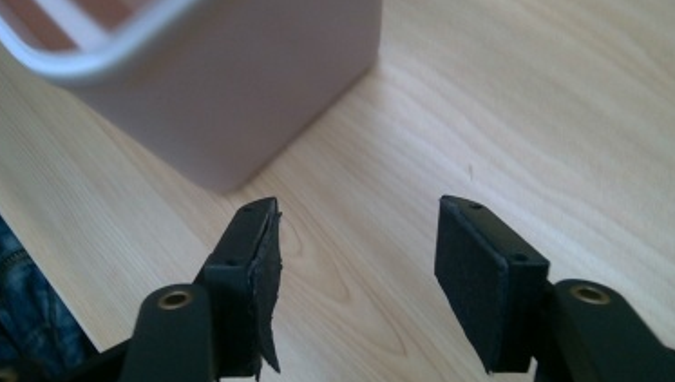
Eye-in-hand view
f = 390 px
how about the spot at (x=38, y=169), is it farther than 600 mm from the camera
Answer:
no
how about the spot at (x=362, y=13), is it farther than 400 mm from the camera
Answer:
no
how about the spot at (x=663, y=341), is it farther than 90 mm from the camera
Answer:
yes
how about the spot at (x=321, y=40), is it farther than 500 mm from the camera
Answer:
no
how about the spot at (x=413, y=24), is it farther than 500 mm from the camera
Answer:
no
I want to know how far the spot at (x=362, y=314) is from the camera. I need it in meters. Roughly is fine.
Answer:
0.21
